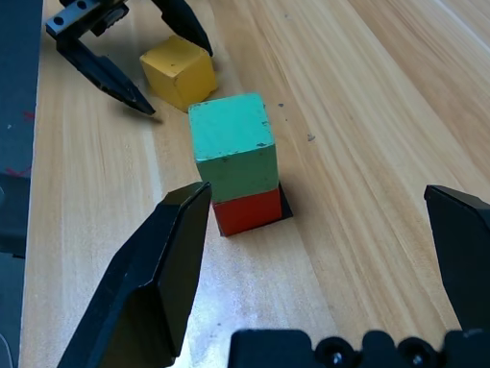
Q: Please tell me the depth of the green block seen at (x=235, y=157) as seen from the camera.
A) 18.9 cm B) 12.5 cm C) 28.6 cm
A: A
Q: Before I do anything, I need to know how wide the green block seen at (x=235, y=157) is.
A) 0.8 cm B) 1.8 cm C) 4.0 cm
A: C
